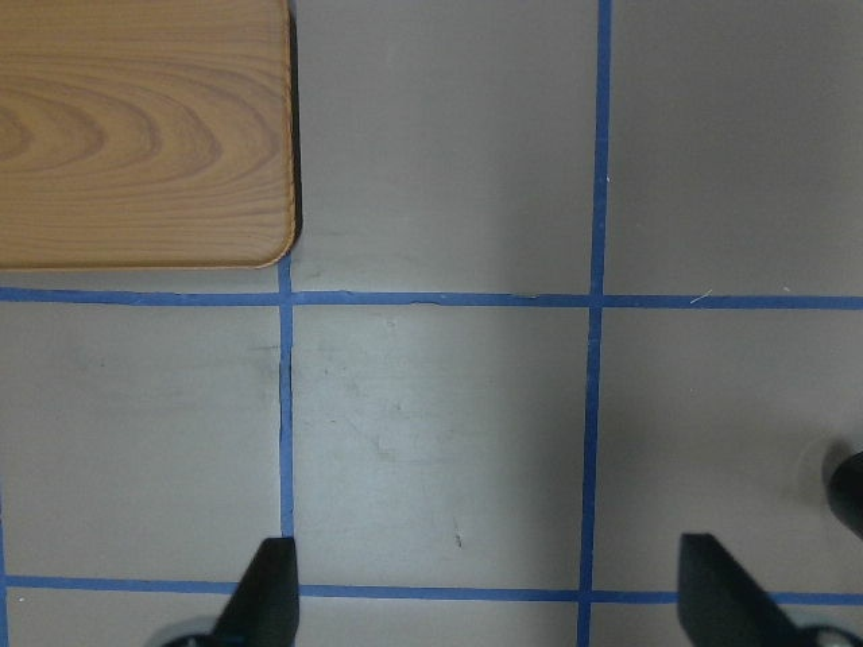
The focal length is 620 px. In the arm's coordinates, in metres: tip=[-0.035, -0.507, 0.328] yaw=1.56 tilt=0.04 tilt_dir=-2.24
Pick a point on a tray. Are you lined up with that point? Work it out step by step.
Tray: pixel (149, 144)
Spot straight below the gripper: (464, 364)
Offset right in the image ≈ -0.241 m
Offset up in the image ≈ 0.173 m
Image right, in the arm's axes = (cos(yaw), sin(yaw)) = (cos(1.56), sin(1.56)) = (0.011, 1.000)
Image up, in the arm's axes = (-sin(yaw), cos(yaw)) = (-1.000, 0.011)
Move = offset right × image right + offset up × image up = -0.241 × (0.011, 1.000) + 0.173 × (-1.000, 0.011) = (-0.176, -0.239) m
Target = tip + move = (-0.035, -0.507) + (-0.176, -0.239) = (-0.211, -0.746) m
Distance to move = √((-0.176)² + (-0.239)²) = 0.297 m
Lined up (within 0.02 m)? 0.297 ≥ 0.02, so no
